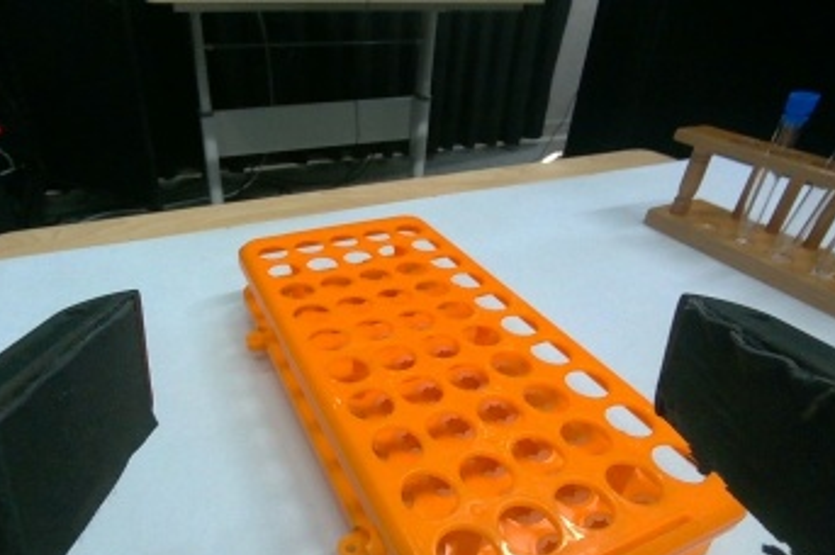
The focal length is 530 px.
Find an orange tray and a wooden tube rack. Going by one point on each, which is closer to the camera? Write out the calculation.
Orange tray: at (512, 473), depth ≈ 18.3 cm
Wooden tube rack: at (692, 220), depth ≈ 44.5 cm
Comparison: 18.3 < 44.5
Answer: orange tray
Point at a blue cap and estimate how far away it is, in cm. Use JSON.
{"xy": [802, 101], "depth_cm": 35.0}
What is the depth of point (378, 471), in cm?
18.0
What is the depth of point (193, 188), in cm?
208.2
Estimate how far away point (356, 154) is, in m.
2.35
